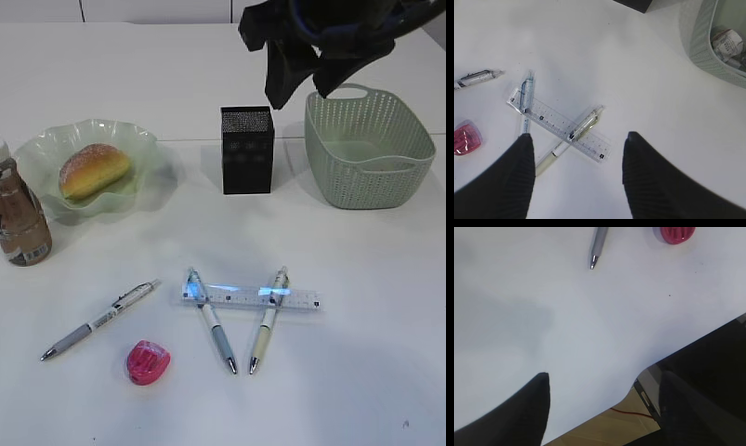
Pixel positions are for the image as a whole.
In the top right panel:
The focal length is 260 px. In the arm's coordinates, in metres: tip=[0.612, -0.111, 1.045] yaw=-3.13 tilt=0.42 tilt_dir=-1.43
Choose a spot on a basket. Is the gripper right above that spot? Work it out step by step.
Basket: at (701, 28)
Spot straight below the gripper: (583, 101)
Error right in the picture ≈ 0.145 m
Error up in the picture ≈ 0.093 m
Picture right, in the arm's axes = (cos(yaw), sin(yaw)) = (cos(-3.13), sin(-3.13)) = (-1.000, -0.012)
Picture up, in the arm's axes = (-sin(yaw), cos(yaw)) = (0.012, -1.000)
Move = error right × picture right + error up × picture up = 0.145 × (-1.000, -0.012) + 0.093 × (0.012, -1.000) = (-0.144, -0.095) m
New position = tip + move = (0.612, -0.111) + (-0.144, -0.095) = (0.468, -0.206) m
Length of the move = √((-0.144)² + (-0.095)²) = 0.173 m
Lined up (within 0.02 m)? 0.173 ≥ 0.02, so no
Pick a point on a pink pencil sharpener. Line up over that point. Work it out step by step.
Pink pencil sharpener: at (464, 140)
Spot straight below the gripper: (583, 101)
Error right in the picture ≈ -0.167 m
Error up in the picture ≈ -0.052 m
Picture right, in the arm's axes = (cos(yaw), sin(yaw)) = (cos(-3.13), sin(-3.13)) = (-1.000, -0.012)
Picture up, in the arm's axes = (-sin(yaw), cos(yaw)) = (0.012, -1.000)
Move = error right × picture right + error up × picture up = -0.167 × (-1.000, -0.012) + (-0.052) × (0.012, -1.000) = (0.166, 0.054) m
New position = tip + move = (0.612, -0.111) + (0.166, 0.054) = (0.778, -0.057) m
Length of the move = √(0.166² + 0.054²) = 0.175 m
Already lined up (within 0.02 m)? 0.175 ≥ 0.02, so no
